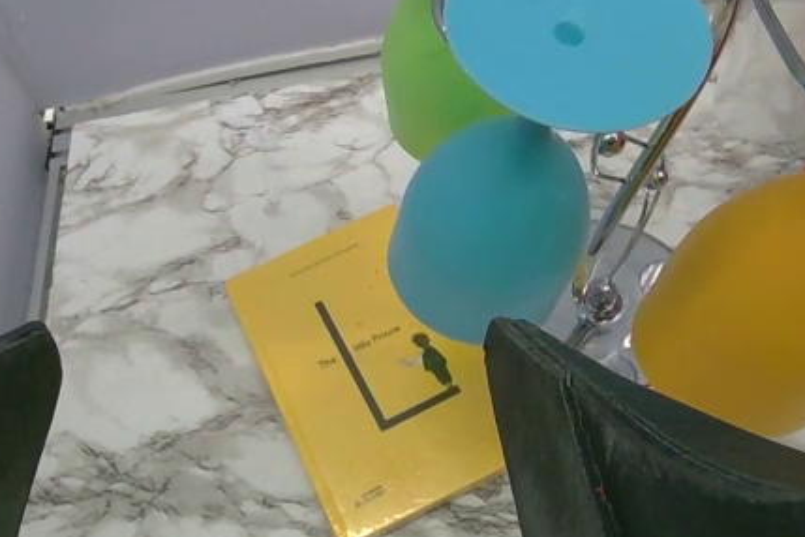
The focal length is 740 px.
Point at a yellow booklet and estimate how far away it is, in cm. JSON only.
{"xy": [385, 404], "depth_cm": 49.7}
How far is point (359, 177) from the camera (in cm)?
62.0
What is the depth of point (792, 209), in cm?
24.2
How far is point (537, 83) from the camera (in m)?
0.202
